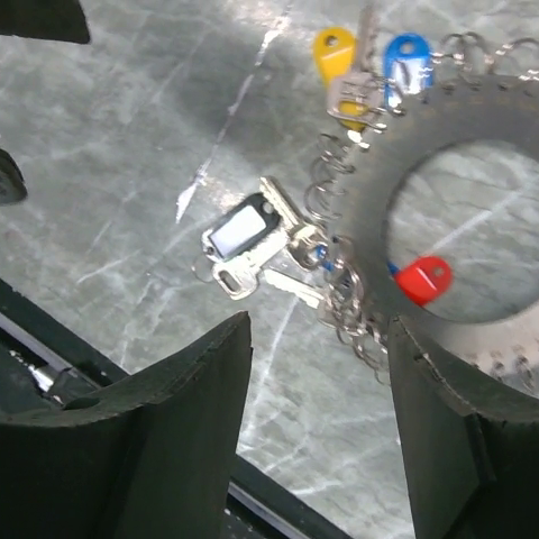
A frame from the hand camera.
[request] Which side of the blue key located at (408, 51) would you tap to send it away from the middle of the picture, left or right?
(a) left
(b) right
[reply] a
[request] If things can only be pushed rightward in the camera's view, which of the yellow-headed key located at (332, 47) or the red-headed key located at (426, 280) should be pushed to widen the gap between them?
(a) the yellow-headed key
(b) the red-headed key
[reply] b
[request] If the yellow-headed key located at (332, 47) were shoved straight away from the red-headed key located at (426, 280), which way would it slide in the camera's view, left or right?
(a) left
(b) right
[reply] a
